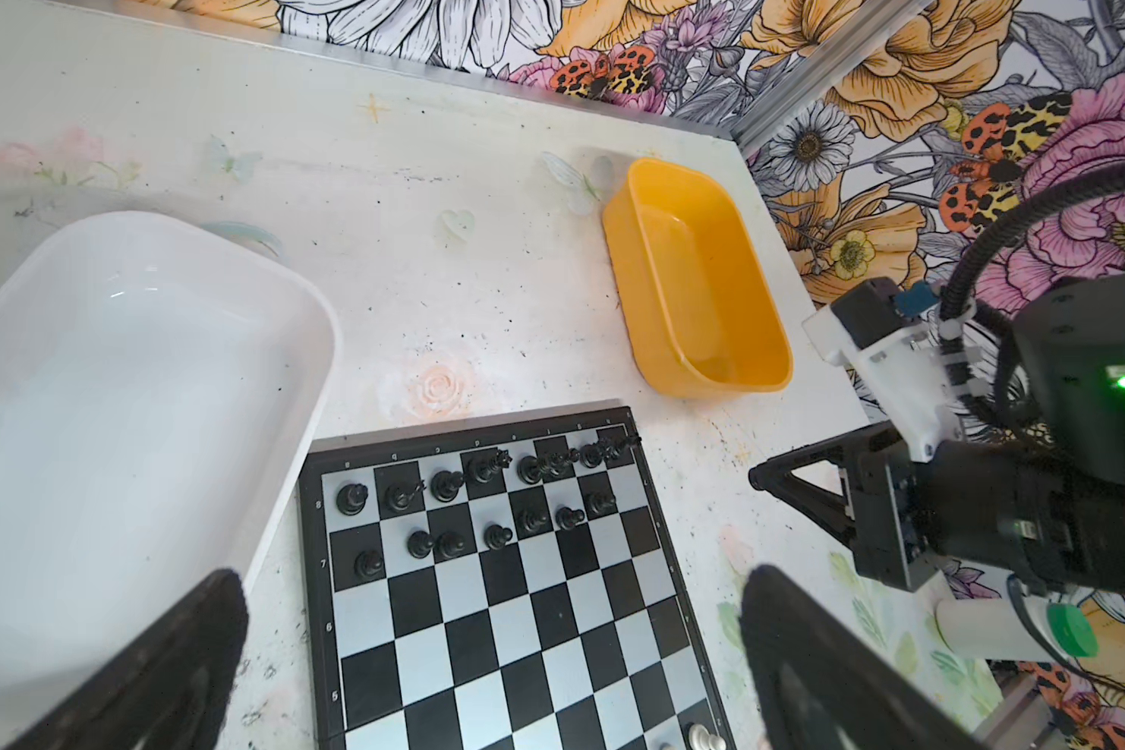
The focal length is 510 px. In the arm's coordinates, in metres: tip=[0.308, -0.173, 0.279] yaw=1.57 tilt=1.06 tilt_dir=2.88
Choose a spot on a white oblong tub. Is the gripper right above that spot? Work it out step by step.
White oblong tub: pixel (292, 343)
Where the gripper would land: (300, 630)
Gap right in the picture ~ -0.035 m
Gap up in the picture ~ 0.162 m
Picture right, in the arm's axes = (cos(yaw), sin(yaw)) = (cos(1.57), sin(1.57)) = (0.001, 1.000)
Picture up, in the arm's axes = (-sin(yaw), cos(yaw)) = (-1.000, 0.001)
Move = gap right * picture right + gap up * picture up = -0.035 * (0.001, 1.000) + 0.162 * (-1.000, 0.001) = (-0.162, -0.035) m
Target = tip + move = (0.308, -0.173) + (-0.162, -0.035) = (0.146, -0.208) m
Distance to move = sqrt((-0.162)**2 + (-0.035)**2) = 0.166 m
Lined up (within 0.02 m)? 0.166 >= 0.02, so no
